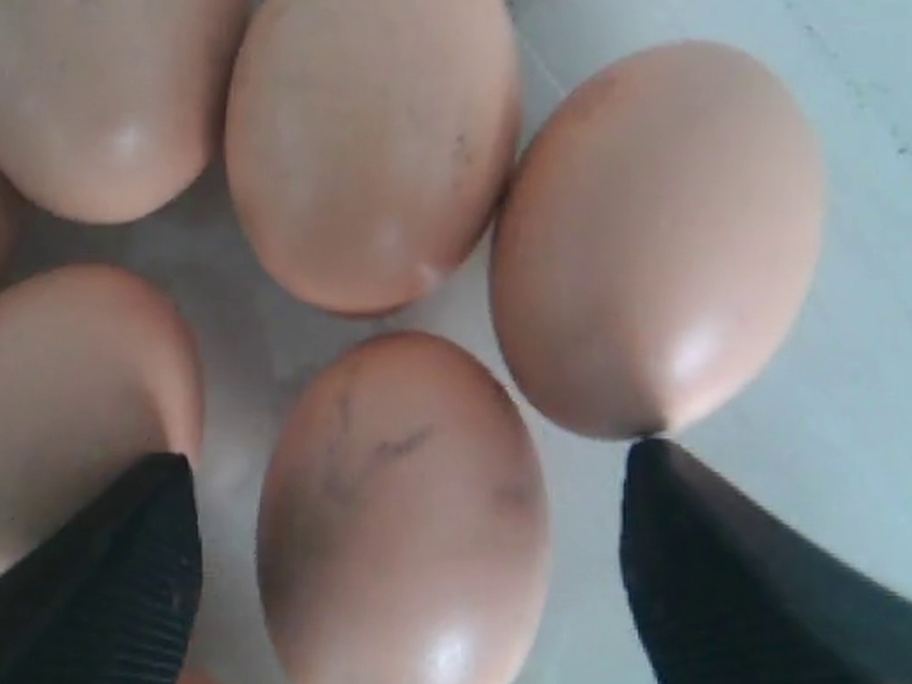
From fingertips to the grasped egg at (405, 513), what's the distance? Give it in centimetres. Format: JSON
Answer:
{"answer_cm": 1.3}
